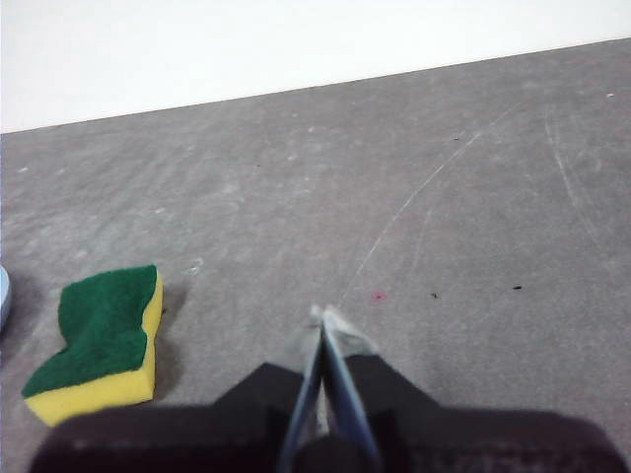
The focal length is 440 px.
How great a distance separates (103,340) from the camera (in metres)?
0.263

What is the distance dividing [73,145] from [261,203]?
0.433 m

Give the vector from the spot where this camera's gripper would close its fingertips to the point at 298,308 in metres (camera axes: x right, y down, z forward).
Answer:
(-0.017, 0.025, 0.175)

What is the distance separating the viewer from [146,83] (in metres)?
0.769

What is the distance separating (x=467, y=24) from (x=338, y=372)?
2.360 ft

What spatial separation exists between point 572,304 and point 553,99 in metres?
0.356

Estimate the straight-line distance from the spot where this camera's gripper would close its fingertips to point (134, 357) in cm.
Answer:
16.0

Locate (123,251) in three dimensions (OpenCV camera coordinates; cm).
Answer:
(-18.3, 1.5, 41.0)

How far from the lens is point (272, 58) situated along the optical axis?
732 millimetres

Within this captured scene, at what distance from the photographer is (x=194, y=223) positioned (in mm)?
432

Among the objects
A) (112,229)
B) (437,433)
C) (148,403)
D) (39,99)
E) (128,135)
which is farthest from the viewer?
(39,99)

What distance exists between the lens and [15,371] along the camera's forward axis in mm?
304

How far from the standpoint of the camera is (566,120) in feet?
1.570

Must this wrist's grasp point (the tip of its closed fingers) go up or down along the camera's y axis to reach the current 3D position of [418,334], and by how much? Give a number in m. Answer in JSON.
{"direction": "down", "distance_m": 0.035}

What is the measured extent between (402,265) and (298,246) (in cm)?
9.1

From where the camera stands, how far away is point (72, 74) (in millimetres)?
767

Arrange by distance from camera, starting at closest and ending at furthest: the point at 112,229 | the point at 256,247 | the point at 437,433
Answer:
the point at 437,433 → the point at 256,247 → the point at 112,229

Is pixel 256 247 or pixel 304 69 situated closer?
pixel 256 247

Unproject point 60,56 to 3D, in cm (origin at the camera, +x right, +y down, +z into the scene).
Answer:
(-44.2, -30.1, 75.1)

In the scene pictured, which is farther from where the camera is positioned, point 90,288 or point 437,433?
point 90,288

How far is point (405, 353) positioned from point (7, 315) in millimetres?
307

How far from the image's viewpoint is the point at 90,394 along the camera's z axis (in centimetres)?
24.0

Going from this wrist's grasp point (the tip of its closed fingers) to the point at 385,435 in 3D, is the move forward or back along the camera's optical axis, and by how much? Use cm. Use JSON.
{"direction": "back", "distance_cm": 6.9}

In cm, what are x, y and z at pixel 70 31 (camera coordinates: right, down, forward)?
(-41.2, -33.4, 72.7)

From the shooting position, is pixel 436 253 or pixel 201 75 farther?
pixel 201 75

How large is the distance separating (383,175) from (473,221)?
0.118 metres

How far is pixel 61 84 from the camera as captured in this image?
778 mm
